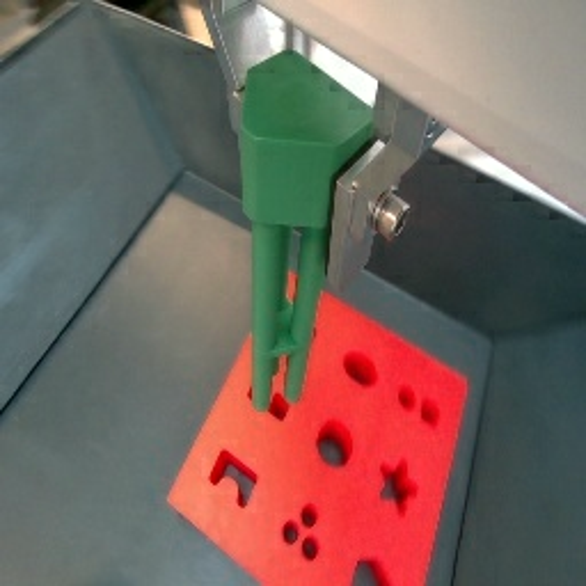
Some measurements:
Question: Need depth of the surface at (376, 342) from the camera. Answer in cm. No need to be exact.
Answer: Approx. 40 centimetres

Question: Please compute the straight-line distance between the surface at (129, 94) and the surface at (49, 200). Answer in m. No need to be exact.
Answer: Approx. 0.16 metres

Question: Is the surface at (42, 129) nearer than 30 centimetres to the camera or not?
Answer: No

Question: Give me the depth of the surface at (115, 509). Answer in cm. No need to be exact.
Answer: Approx. 37 centimetres

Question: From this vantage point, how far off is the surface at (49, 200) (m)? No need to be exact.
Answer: Approx. 0.45 metres

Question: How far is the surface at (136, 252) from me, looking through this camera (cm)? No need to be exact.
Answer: Approx. 50 centimetres

